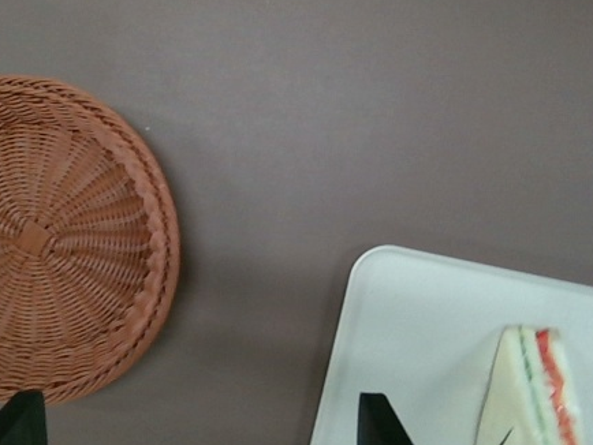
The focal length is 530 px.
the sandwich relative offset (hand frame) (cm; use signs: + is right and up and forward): (26.8, -15.6, 28.0)
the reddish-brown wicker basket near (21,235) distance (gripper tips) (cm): 39.9
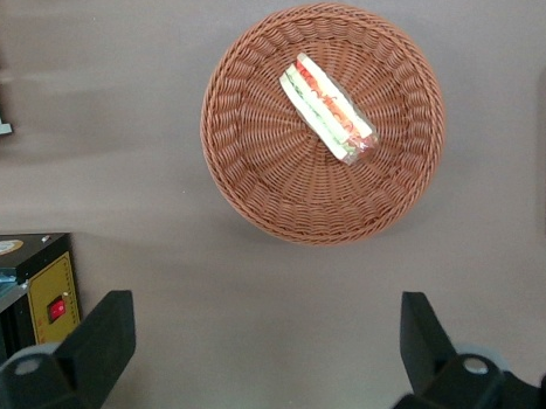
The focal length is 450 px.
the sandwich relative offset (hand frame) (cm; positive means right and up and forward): (3.9, 4.2, 34.4)
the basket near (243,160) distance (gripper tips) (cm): 43.9
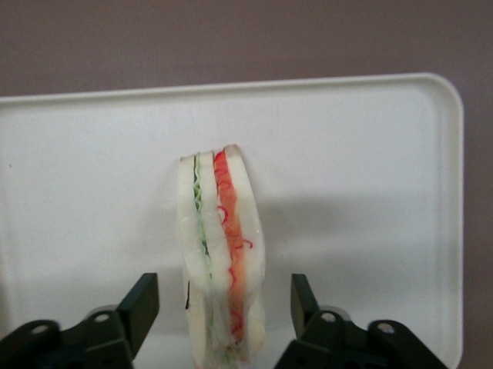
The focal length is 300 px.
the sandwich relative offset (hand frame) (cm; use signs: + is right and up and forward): (-0.3, 1.0, 1.7)
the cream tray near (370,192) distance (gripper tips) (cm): 15.0
